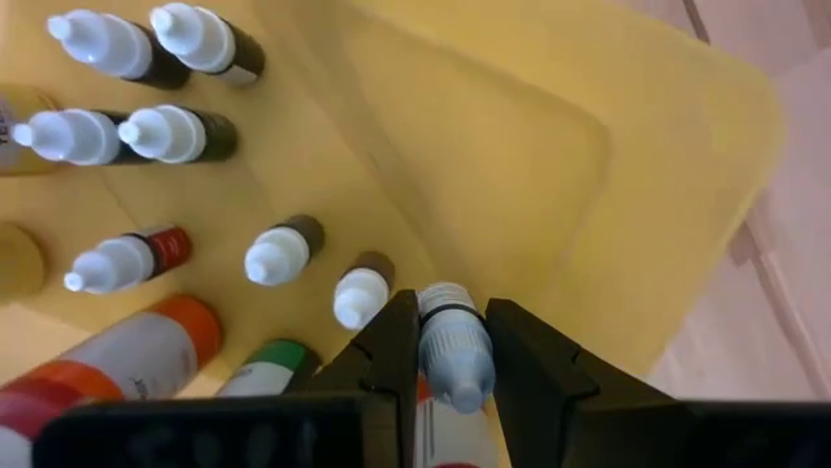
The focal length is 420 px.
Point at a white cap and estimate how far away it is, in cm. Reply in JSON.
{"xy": [455, 343], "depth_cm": 8.9}
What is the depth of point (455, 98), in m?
0.160
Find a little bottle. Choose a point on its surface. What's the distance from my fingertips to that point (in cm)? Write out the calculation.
Where the fingertips would meet: at (458, 311), depth ~ 11.0 cm
Little bottle: at (146, 252), depth ~ 14.7 cm
Ahead = object depth - fingertip depth = 14.7 - 11.0 = 3.7 cm
Right of the fingertips ~ -10.6 cm
Down from the fingertips ~ -1.4 cm
Total distance = sqrt(ahead**2 + right**2 + down**2) = sqrt(3.7**2 + (-10.6)**2 + (-1.4)**2) = 11.3 cm
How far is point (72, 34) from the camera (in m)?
0.113
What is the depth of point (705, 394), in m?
0.183
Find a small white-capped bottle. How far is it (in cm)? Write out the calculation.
Location: (287, 246)
Opposite edges: (264, 233), (303, 267)
Apparent span = sqrt((303 - 264)**2 + (267 - 233)**2) = 52 px
Real span ~ 1.7 cm
Depth = focal length * real span / apparent span = 420 * 1.7 / 52 = 13.7 cm
